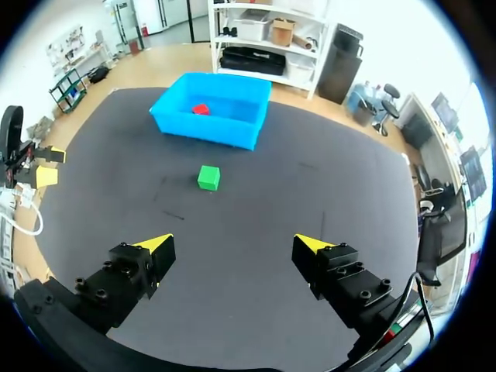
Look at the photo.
How wide should I open the fingers to get around the green cube at (x=209, y=177)?
1.4 inches.
Check which of the green cube at (x=209, y=177) and the blue plastic box at (x=236, y=100) is farther from the camera.
The blue plastic box.
Find the distance between the green cube at (x=209, y=177) and the blue plastic box at (x=236, y=100).
9.5 inches.
